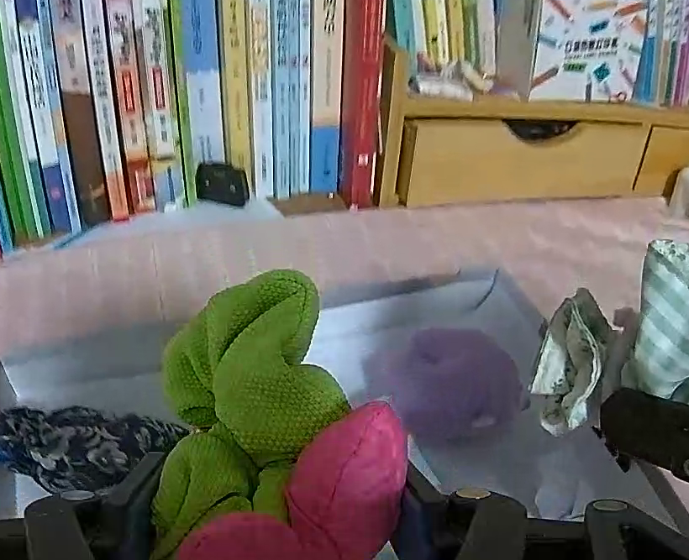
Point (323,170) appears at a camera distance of 0.509 m.
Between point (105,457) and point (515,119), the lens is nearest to point (105,457).
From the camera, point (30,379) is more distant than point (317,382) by 0.168 m.
